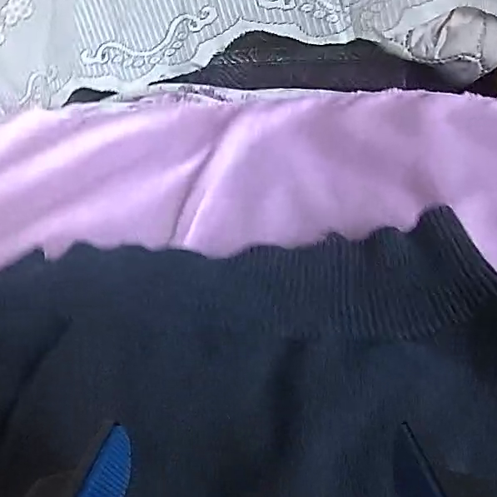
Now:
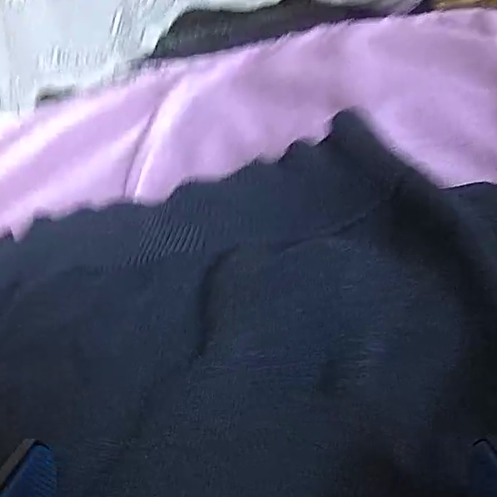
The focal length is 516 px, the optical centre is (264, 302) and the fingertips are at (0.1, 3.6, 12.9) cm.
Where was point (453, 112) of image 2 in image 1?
out of view
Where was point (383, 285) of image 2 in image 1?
[461, 404]
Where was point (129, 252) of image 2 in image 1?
[187, 310]
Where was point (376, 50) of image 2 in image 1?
[459, 132]
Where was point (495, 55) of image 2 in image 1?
out of view
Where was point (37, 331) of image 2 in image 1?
[75, 378]
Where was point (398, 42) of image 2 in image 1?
[482, 129]
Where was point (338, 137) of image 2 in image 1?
[429, 234]
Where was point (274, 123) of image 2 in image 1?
[344, 190]
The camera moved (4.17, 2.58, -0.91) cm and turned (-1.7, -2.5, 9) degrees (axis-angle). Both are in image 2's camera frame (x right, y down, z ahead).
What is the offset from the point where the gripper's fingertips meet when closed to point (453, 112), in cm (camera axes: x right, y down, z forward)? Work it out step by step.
Match in image 1: out of view, so can't triangulate
Estimated depth ≈ 22.9 cm
Right of the camera ≈ 9.3 cm
Down from the camera ≈ -9.3 cm
Offset = (right, down, depth) − fingertips = (9.3, -9.3, 22.9) − (0.1, 3.6, 12.9) = (9.2, -12.9, 10.0) cm
Between the fingers? no
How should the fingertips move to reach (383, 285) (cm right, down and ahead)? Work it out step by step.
Match in image 1: (461, 404)
Lens distortion: too large to triangulate
Estimated depth ≈ 18.0 cm
Right of the camera = (x − centre x) × depth / focal length = (383 − 264) × 18.0 / 516 = 4.2 cm
Down from the camera = (y − centre y) × depth / focal length = (285 − 302) × 18.0 / 516 = -0.6 cm
Offset = (right, down, depth) − fingertips = (4.2, -0.6, 18.0) − (0.1, 3.6, 12.9) = (4.1, -4.2, 5.1) cm
Between the fingers? no
